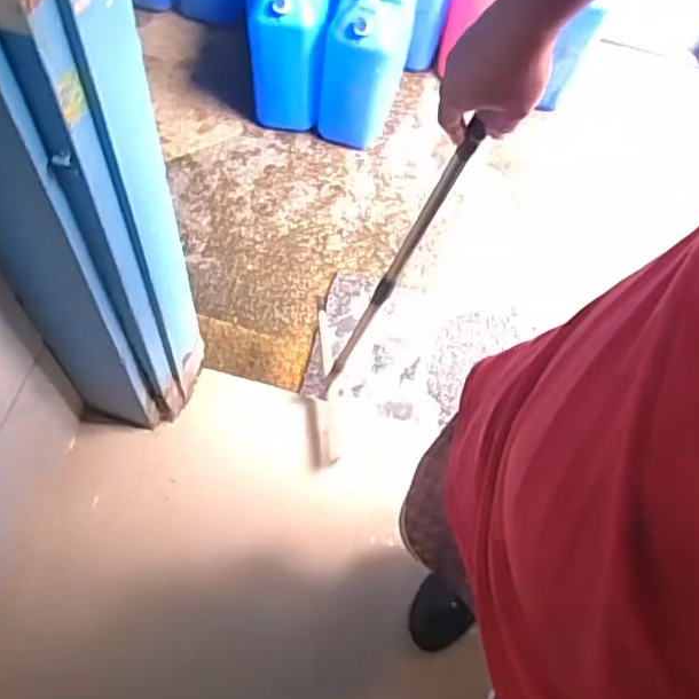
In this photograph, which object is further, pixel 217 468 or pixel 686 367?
pixel 217 468

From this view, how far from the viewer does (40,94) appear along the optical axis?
586 mm

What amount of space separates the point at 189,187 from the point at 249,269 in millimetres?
307

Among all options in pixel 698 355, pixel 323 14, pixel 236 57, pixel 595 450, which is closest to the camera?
pixel 698 355

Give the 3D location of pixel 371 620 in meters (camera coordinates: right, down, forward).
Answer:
(0.039, 0.500, 1.292)

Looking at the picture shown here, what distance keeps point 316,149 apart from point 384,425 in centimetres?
86.4

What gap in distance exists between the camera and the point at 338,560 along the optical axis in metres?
1.293

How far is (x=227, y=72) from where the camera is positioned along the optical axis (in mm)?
1953

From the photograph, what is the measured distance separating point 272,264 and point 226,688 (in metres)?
0.935

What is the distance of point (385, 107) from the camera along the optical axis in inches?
69.22

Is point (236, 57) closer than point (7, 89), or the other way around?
point (7, 89)

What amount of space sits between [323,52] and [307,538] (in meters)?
1.084

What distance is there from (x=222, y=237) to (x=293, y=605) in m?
0.905

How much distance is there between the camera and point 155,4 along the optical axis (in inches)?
78.70

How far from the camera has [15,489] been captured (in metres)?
1.134

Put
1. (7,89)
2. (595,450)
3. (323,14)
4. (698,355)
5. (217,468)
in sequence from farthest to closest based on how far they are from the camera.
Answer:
1. (323,14)
2. (217,468)
3. (7,89)
4. (595,450)
5. (698,355)

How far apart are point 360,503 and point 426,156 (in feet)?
3.311

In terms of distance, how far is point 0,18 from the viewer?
51.2cm

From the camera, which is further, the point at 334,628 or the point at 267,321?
the point at 267,321

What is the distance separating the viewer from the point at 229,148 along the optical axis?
1834 mm

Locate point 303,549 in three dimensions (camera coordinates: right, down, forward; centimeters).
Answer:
(-8.9, 37.3, 129.6)

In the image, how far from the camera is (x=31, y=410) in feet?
3.675

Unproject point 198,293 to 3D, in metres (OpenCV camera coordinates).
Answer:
(-0.367, -0.136, 1.641)
